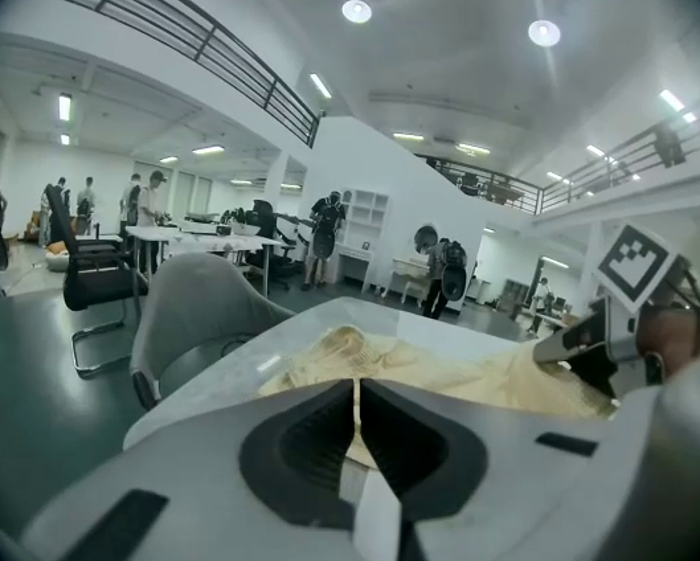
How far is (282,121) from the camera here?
3.535m

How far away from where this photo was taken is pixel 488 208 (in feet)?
14.647

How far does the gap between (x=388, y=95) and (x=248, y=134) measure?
5.203 metres

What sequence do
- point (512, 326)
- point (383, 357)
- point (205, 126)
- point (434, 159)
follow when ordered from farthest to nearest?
1. point (434, 159)
2. point (512, 326)
3. point (205, 126)
4. point (383, 357)

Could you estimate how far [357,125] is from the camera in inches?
148.09

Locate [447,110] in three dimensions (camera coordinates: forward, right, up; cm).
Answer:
(490.6, 315.7, 556.5)

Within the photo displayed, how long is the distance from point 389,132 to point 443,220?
19.854 ft

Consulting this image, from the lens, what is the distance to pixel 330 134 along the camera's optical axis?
4.005m

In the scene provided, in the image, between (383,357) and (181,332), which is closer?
(383,357)

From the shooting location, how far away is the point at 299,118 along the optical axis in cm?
397.3

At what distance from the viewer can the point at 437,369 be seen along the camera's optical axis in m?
0.309

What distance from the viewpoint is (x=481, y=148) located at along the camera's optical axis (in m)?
5.945

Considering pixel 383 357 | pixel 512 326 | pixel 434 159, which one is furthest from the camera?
pixel 434 159

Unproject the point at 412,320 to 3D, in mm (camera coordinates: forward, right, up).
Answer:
(584, 189, -123)

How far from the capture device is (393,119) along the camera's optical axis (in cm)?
632.9

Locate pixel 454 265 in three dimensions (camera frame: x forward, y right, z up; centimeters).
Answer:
(236.1, 133.1, 19.4)

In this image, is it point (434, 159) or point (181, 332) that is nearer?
point (181, 332)

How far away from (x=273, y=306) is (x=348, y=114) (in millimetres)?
7446

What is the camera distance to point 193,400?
169 mm

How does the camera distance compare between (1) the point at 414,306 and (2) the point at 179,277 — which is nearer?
(2) the point at 179,277

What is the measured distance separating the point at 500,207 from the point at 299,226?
5096mm

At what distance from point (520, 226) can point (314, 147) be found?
5678 mm

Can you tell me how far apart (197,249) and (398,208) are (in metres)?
3.537
